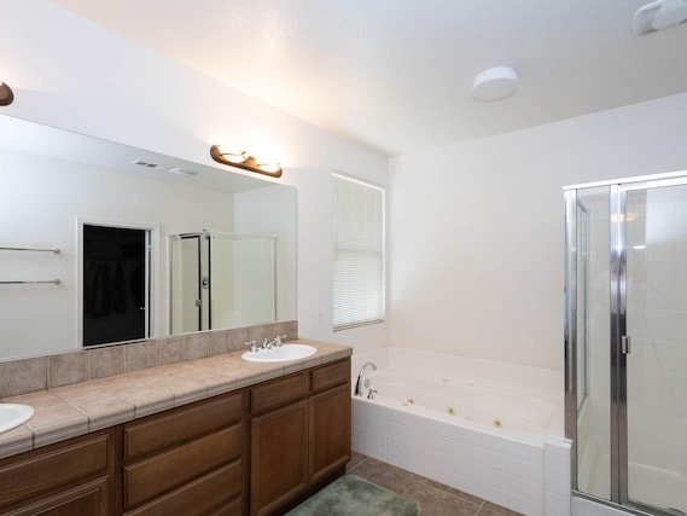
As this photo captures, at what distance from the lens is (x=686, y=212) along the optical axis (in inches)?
89.9

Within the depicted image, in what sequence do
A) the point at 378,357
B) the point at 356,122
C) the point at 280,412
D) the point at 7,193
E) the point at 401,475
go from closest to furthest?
the point at 7,193 < the point at 280,412 < the point at 401,475 < the point at 356,122 < the point at 378,357

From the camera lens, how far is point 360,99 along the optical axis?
2604mm

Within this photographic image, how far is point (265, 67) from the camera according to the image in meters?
2.21

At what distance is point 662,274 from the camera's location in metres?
2.29

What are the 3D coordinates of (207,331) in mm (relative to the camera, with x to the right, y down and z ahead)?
(-855, 464, 2323)

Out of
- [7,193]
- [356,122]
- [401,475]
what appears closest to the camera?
[7,193]

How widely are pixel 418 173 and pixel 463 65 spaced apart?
1.64 metres

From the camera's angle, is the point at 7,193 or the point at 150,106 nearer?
the point at 7,193

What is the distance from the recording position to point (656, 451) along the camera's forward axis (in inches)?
86.1

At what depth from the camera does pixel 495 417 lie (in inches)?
116

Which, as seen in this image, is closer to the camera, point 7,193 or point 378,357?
point 7,193

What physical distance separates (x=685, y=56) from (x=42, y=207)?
3.47 metres

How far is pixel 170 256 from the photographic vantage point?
7.16 feet

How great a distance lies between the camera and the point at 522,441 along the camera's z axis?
216cm

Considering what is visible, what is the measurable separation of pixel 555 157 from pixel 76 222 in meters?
3.34

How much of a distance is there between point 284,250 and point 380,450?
1698mm

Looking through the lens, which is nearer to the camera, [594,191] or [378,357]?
[594,191]

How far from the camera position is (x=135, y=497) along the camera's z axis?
1462 mm

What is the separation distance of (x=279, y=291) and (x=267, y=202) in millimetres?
690

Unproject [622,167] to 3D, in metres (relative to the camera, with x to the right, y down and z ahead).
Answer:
(2.12, -0.69, 2.67)

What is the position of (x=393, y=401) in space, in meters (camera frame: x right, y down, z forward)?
(0.40, 1.15, 2.88)

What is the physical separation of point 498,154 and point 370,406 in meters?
2.46
